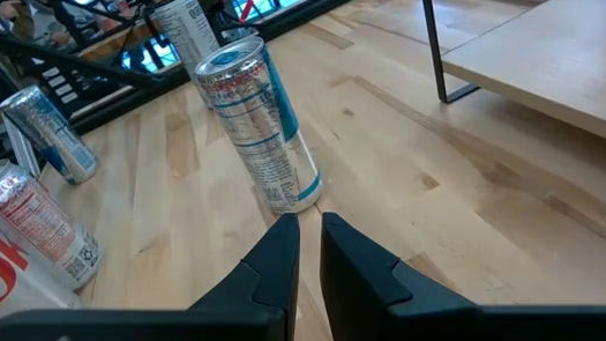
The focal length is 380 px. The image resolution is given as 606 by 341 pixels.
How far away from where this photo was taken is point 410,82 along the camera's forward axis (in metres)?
0.38

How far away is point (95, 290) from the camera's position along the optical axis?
0.30m

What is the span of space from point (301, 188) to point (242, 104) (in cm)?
8.0

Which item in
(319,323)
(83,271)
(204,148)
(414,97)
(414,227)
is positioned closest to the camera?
(319,323)

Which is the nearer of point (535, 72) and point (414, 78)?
point (535, 72)

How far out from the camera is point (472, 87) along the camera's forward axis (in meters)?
0.35

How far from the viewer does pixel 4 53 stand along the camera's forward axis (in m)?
0.66

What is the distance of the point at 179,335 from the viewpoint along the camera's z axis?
35 millimetres

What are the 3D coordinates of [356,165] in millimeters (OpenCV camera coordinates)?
(42, -4, 307)

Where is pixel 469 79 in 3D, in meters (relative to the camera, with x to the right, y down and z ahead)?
(0.131, -0.072, 0.305)

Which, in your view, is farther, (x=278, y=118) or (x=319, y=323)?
(x=278, y=118)

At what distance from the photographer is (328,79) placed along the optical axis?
0.44 metres

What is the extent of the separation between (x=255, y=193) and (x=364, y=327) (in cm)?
27.6

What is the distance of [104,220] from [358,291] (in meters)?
0.39

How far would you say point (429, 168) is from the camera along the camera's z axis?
0.925ft

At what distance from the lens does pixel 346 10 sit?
2.199 feet

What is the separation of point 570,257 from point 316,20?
0.61 meters

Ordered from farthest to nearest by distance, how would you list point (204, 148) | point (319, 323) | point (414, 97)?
point (204, 148), point (414, 97), point (319, 323)

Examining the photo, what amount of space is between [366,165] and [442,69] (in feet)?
0.37

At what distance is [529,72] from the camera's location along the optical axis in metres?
0.27

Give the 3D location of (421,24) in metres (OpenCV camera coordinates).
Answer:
(0.157, -0.193, 0.506)

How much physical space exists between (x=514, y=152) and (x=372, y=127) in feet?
0.37
